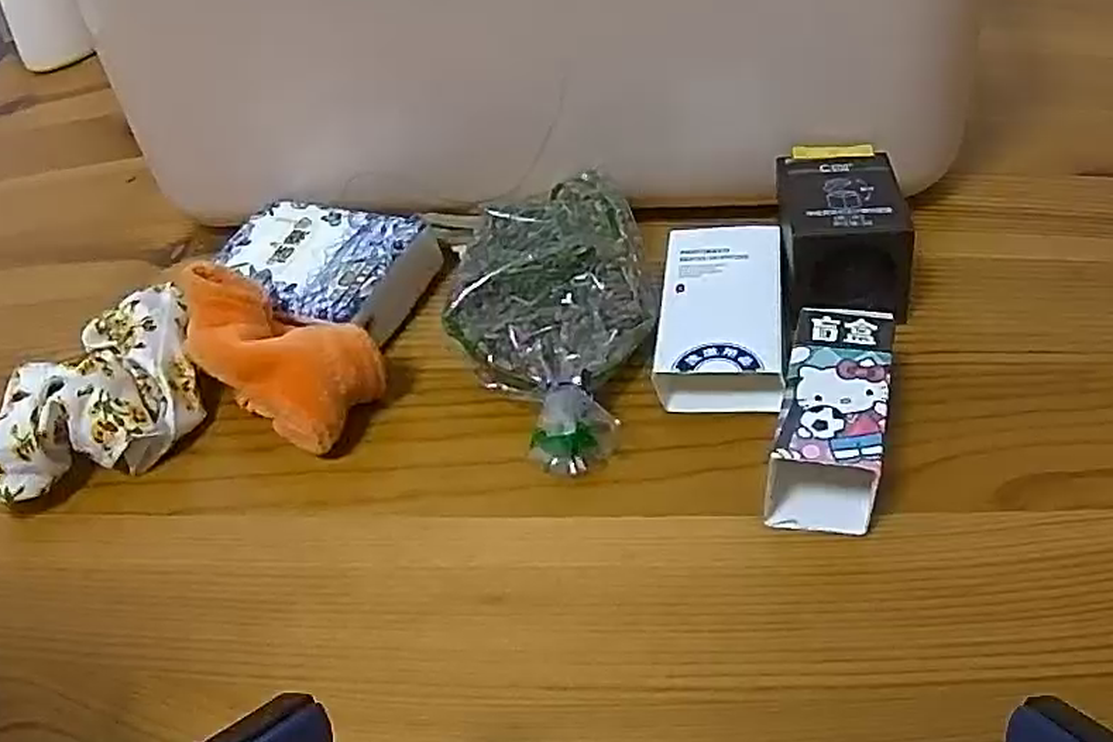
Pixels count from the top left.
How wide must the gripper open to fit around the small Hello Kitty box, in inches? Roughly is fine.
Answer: 1
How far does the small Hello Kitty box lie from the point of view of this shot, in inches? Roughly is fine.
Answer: 9
